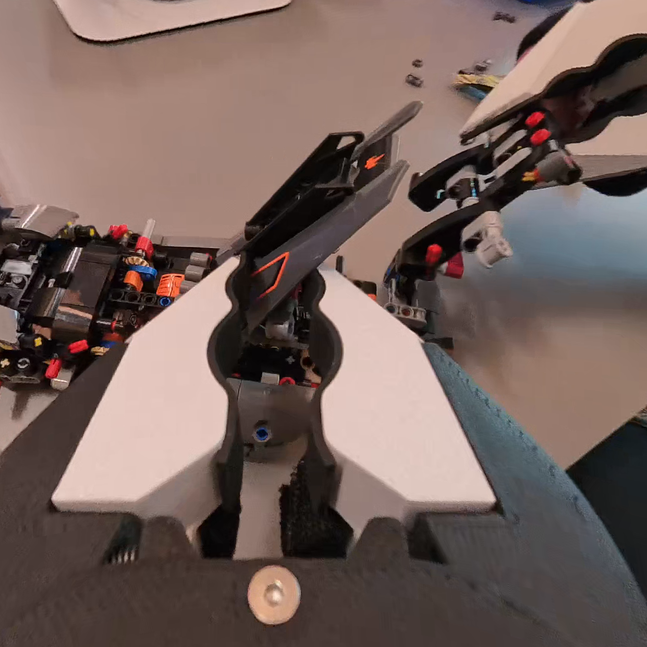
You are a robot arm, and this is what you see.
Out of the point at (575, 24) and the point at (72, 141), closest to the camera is the point at (575, 24).
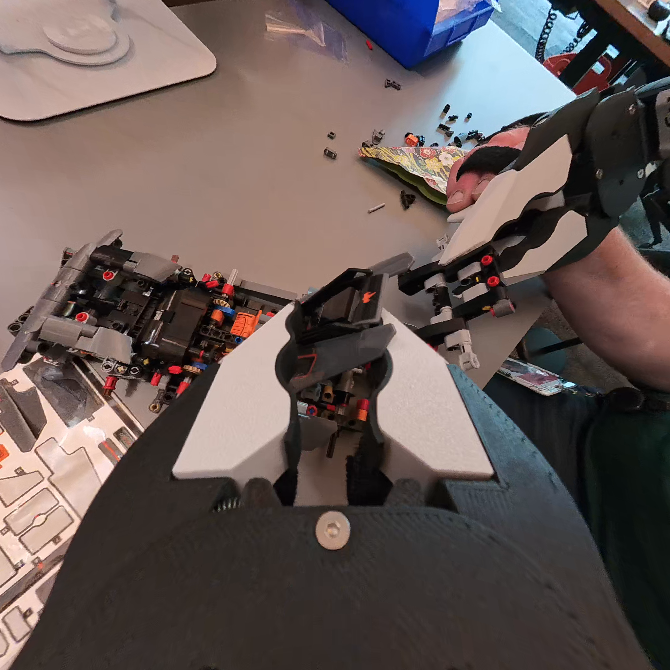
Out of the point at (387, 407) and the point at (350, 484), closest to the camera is the point at (387, 407).
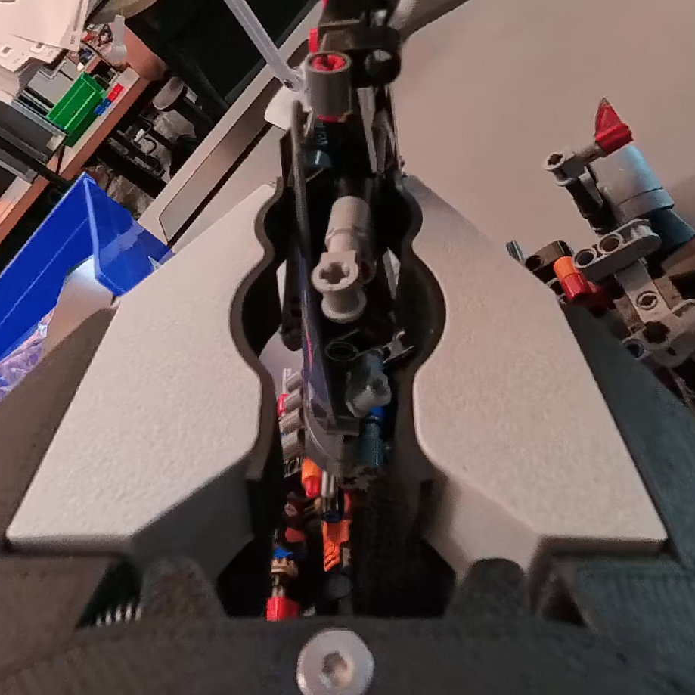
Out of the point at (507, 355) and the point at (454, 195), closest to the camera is the point at (507, 355).
